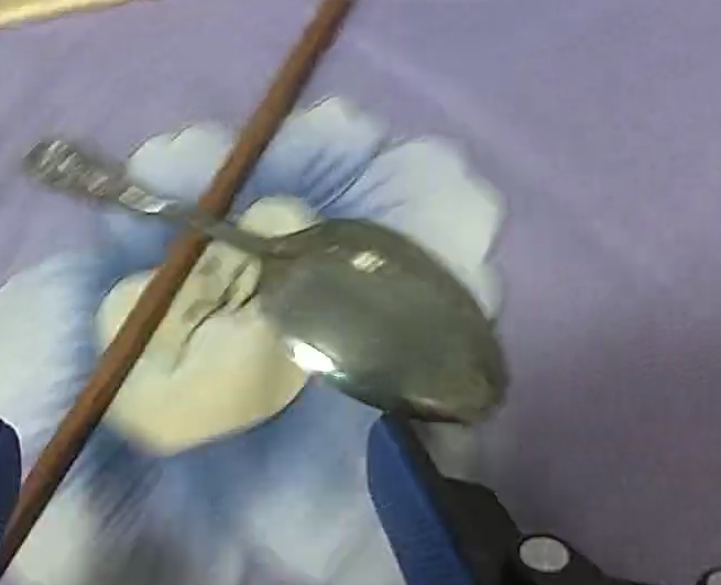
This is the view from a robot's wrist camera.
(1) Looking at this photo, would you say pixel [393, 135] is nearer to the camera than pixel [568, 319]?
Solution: no
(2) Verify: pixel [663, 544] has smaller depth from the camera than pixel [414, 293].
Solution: yes
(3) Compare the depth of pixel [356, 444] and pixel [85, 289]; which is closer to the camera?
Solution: pixel [356, 444]
